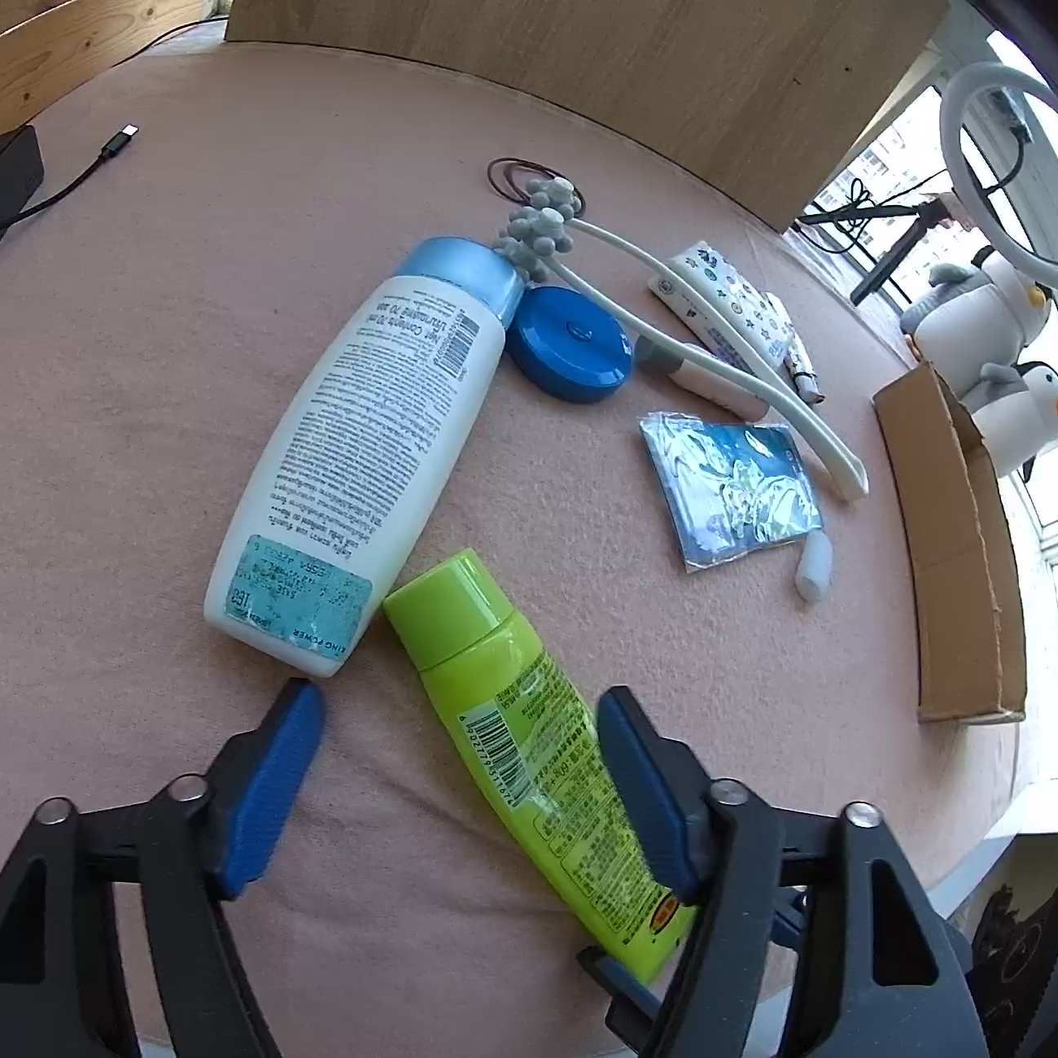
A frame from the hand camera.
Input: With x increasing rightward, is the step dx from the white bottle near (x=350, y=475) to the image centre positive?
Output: Yes.
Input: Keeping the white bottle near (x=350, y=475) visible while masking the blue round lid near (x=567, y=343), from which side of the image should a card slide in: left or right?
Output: Right.
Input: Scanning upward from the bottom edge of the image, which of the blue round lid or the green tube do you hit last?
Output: The blue round lid.
